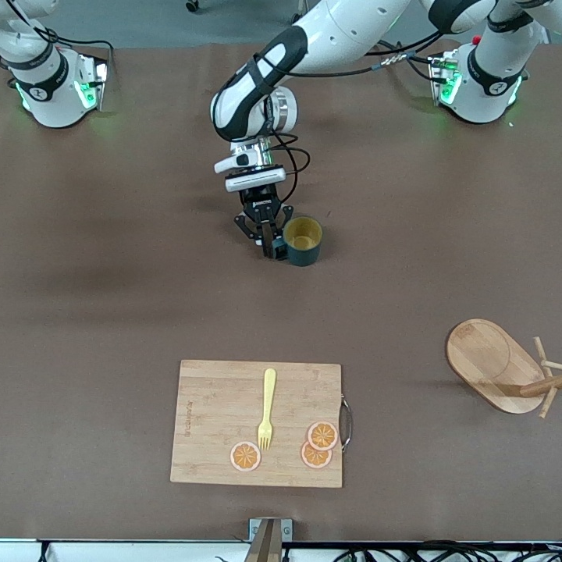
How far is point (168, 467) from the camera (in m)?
1.00
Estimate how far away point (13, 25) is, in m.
1.05
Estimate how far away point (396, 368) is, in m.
1.07
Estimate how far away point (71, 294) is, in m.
1.14
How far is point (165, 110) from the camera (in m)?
1.31
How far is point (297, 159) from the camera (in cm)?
124.0
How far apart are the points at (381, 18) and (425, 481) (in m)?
0.82
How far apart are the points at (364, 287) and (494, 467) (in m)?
0.44
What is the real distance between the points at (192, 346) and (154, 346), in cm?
8.2
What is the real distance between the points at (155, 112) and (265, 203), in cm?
43.3
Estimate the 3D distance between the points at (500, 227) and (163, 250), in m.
0.77
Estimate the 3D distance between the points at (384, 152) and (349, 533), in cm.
85.1
